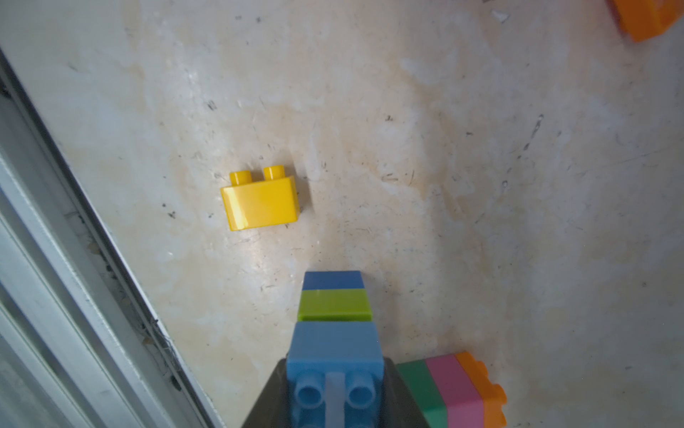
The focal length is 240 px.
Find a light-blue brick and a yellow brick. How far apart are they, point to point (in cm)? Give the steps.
Light-blue brick: at (335, 344), depth ≈ 8.1 cm
Yellow brick: at (260, 202), depth ≈ 10.8 cm
Difference in the image plane ≈ 5.8 cm
Depth difference = 10.8 − 8.1 = 2.7 cm
Distance = √(difference in the image plane² + depth difference²) = √(5.8² + 2.7²) = 6.4 cm
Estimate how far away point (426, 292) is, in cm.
13.8
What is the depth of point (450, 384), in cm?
13.2
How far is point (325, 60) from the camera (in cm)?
10.7
